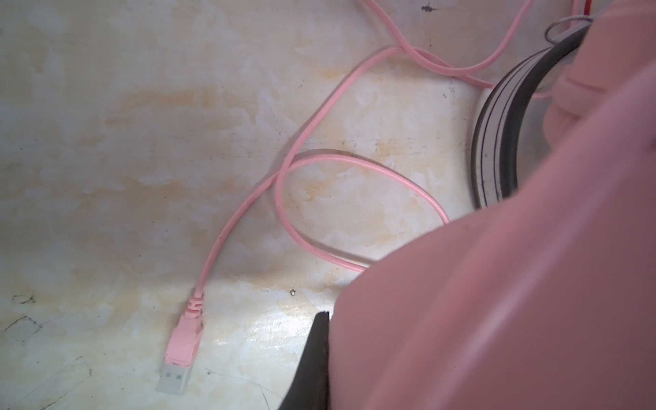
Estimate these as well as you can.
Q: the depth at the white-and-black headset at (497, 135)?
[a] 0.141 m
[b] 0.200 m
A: a
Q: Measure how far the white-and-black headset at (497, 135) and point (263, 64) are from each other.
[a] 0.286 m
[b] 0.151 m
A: b
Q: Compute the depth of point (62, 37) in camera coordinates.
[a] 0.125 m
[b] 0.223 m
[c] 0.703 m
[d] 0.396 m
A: a
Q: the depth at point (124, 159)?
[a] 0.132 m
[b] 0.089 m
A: a
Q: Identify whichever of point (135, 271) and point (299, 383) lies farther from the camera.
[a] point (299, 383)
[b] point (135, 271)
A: b
